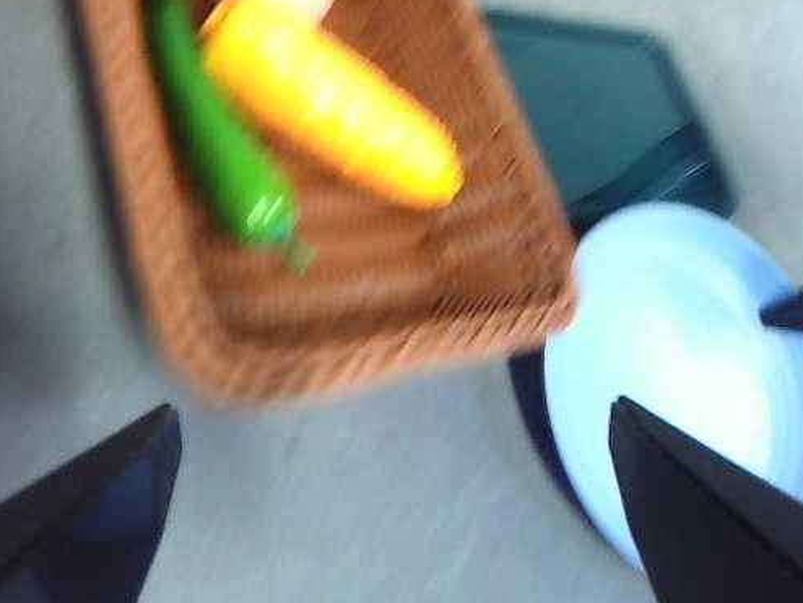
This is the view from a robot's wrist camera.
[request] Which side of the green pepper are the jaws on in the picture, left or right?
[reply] right
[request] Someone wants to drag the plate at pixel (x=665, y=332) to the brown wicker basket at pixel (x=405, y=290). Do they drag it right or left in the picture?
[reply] left
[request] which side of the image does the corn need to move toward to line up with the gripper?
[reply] right
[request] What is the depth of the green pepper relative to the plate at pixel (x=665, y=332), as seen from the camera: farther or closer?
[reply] closer
